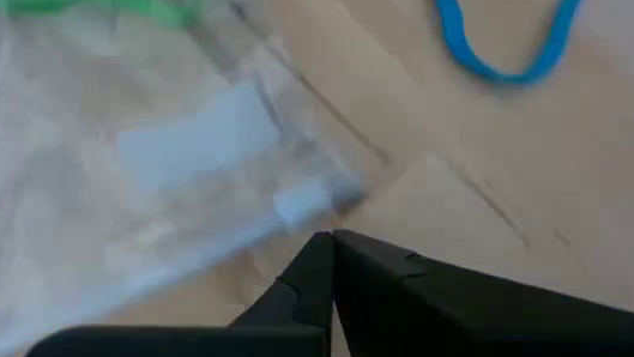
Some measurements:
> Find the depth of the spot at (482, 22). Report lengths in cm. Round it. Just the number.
12
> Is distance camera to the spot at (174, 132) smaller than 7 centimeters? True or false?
false
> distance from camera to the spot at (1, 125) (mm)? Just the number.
123
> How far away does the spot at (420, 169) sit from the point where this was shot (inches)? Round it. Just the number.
4
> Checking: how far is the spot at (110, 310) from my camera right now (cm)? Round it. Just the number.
12
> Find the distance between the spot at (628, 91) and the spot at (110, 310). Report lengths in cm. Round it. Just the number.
16
